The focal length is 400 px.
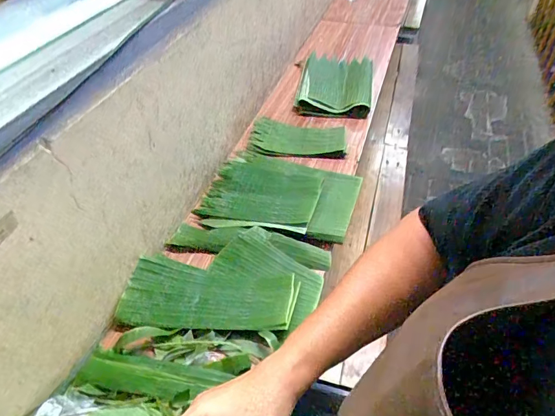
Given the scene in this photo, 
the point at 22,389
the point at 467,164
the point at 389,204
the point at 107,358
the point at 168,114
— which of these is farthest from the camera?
the point at 467,164

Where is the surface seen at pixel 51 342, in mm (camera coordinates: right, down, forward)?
(-312, 186, 555)

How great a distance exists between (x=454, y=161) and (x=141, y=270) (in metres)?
1.750

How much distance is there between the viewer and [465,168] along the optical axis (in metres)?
2.014

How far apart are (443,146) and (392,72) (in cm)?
48.9

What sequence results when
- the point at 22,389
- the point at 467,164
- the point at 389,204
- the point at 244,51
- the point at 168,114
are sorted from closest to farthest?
the point at 22,389 → the point at 168,114 → the point at 244,51 → the point at 389,204 → the point at 467,164

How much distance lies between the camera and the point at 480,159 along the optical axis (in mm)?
2039

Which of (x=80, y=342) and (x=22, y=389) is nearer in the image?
(x=22, y=389)

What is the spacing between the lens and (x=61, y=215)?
20.41 inches

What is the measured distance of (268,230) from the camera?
779 millimetres

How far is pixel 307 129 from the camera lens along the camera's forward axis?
41.76 inches

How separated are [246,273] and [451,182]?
1641mm

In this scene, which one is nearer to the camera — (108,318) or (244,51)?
(108,318)

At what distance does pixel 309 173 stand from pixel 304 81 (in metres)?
0.459

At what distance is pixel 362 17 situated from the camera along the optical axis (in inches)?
59.32

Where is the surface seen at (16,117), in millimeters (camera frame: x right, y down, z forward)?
(-290, -101, 441)

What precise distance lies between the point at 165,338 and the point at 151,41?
1.571 ft

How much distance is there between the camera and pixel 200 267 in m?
0.764

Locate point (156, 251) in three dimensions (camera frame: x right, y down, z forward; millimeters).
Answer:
(-230, 82, 765)

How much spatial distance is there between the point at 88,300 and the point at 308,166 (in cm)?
53.8

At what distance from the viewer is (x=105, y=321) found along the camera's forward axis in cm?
65.4

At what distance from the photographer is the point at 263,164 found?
93.4cm

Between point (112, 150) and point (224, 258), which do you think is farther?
point (224, 258)
